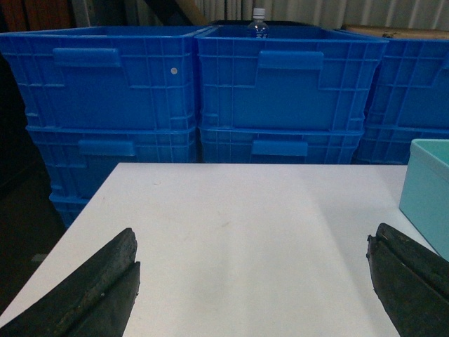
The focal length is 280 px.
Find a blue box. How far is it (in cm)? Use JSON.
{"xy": [304, 77], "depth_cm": 48.4}
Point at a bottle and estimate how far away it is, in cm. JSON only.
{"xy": [257, 28], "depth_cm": 75.2}
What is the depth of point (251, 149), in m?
0.55
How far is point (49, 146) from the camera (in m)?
0.53
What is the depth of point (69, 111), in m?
0.49
